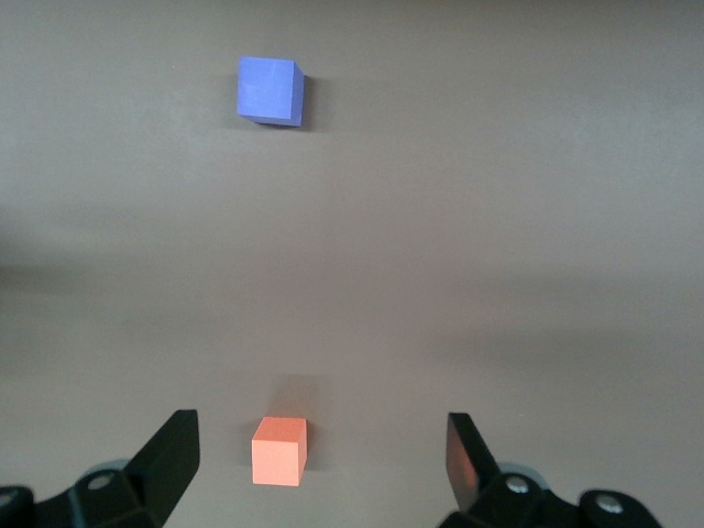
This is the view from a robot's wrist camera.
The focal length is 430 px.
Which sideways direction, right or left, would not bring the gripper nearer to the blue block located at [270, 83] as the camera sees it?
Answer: right
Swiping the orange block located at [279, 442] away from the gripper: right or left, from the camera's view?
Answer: left
